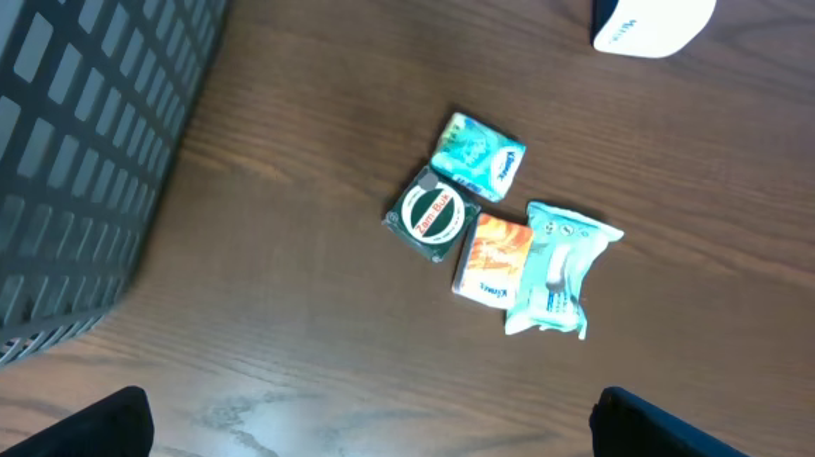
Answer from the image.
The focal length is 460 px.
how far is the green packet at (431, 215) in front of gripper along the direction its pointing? 12.0 in.
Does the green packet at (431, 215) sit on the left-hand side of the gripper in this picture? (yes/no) No.
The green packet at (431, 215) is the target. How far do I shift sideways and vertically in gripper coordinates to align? Right 2.2 in / down 3.0 in.
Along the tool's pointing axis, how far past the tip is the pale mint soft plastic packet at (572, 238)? 11.6 in.
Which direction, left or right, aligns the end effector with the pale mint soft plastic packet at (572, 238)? Right.
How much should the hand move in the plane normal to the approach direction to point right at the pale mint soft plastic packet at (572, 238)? Right 7.1 in / down 3.6 in.
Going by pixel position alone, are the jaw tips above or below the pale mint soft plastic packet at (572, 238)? Below.
